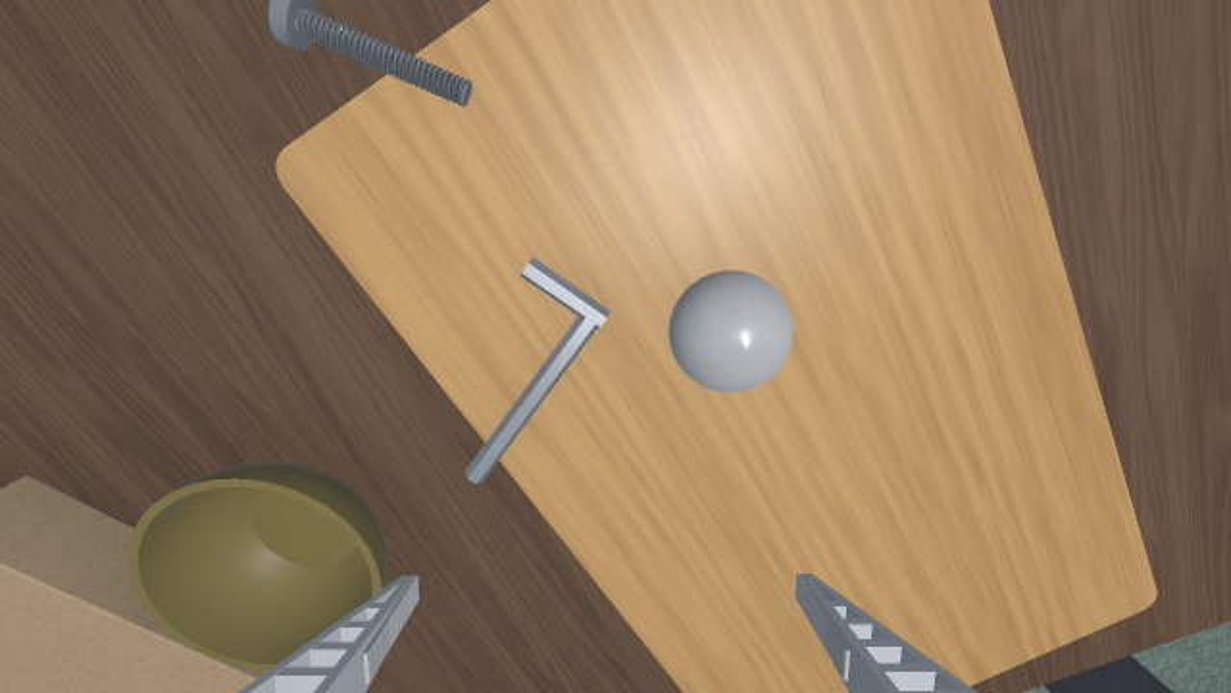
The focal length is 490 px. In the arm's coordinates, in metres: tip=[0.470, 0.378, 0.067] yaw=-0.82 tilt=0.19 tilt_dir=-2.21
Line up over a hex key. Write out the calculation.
Hex key: at (549, 370)
Going straight down, the gripper lands at: (602, 456)
Gap right in the image ≈ -0.019 m
Gap up in the image ≈ 0.040 m
Image right, in the arm's axes = (cos(yaw), sin(yaw)) = (cos(-0.82), sin(-0.82)) = (0.682, -0.731)
Image up, in the arm's axes = (-sin(yaw), cos(yaw)) = (0.731, 0.682)
Move = gap right × image right + gap up × image up = -0.019 × (0.682, -0.731) + 0.040 × (0.731, 0.682) = (0.016, 0.041) m
Goal = tip + move = (0.470, 0.378) + (0.016, 0.041) = (0.486, 0.419) m
Length of the move = √(0.016² + 0.041²) = 0.044 m
Lined up to begin with (within 0.02 m)? 0.044 ≥ 0.02, so no
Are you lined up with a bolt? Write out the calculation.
Bolt: at (310, 27)
Going straight down, the gripper lands at: (602, 456)
Gap right in the image ≈ -0.082 m
Gap up in the image ≈ 0.144 m
Image right, in the arm's axes = (cos(yaw), sin(yaw)) = (cos(-0.82), sin(-0.82)) = (0.682, -0.731)
Image up, in the arm's axes = (-sin(yaw), cos(yaw)) = (0.731, 0.682)
Move = gap right × image right + gap up × image up = -0.082 × (0.682, -0.731) + 0.144 × (0.731, 0.682) = (0.049, 0.158) m
Goal = tip + move = (0.470, 0.378) + (0.049, 0.158) = (0.519, 0.536) m
Length of the move = √(0.049² + 0.158²) = 0.165 m
Lined up (within 0.02 m)? 0.165 ≥ 0.02, so no
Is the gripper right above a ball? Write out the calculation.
Ball: at (731, 332)
Going straight down, the gripper lands at: (602, 456)
Gap right in the image ≈ 0.037 m
Gap up in the image ≈ 0.063 m
Image right, in the arm's axes = (cos(yaw), sin(yaw)) = (cos(-0.82), sin(-0.82)) = (0.682, -0.731)
Image up, in the arm's axes = (-sin(yaw), cos(yaw)) = (0.731, 0.682)
Move = gap right × image right + gap up × image up = 0.037 × (0.682, -0.731) + 0.063 × (0.731, 0.682) = (0.071, 0.016) m
Goal = tip + move = (0.470, 0.378) + (0.071, 0.016) = (0.541, 0.394) m
Length of the move = √(0.071² + 0.016²) = 0.073 m
Lined up (within 0.02 m)? 0.073 ≥ 0.02, so no
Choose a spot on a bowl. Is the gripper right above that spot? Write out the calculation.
Bowl: at (256, 561)
Going straight down, the gripper lands at: (602, 456)
Gap right in the image ≈ -0.139 m
Gap up in the image ≈ -0.042 m
Image right, in the arm's axes = (cos(yaw), sin(yaw)) = (cos(-0.82), sin(-0.82)) = (0.682, -0.731)
Image up, in the arm's axes = (-sin(yaw), cos(yaw)) = (0.731, 0.682)
Move = gap right × image right + gap up × image up = -0.139 × (0.682, -0.731) + (-0.042) × (0.731, 0.682) = (-0.126, 0.073) m
Goal = tip + move = (0.470, 0.378) + (-0.126, 0.073) = (0.344, 0.451) m
Length of the move = √((-0.126)² + 0.073²) = 0.146 m
Lined up (within 0.02 m)? 0.146 ≥ 0.02, so no
